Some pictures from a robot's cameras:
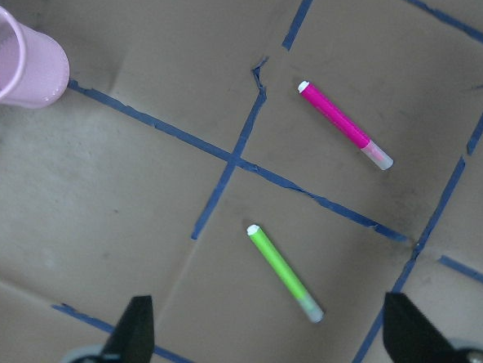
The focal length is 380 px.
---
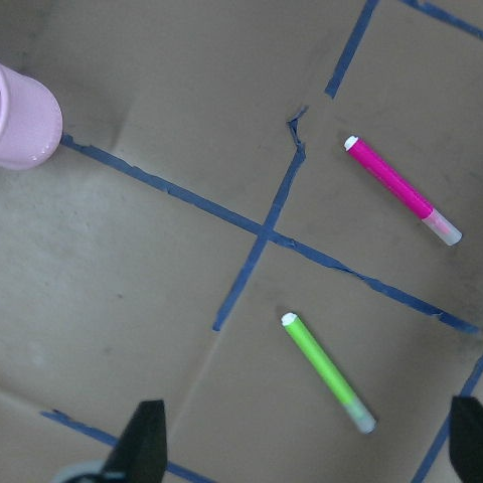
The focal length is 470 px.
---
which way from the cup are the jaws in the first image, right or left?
Right.

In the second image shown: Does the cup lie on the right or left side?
Left.

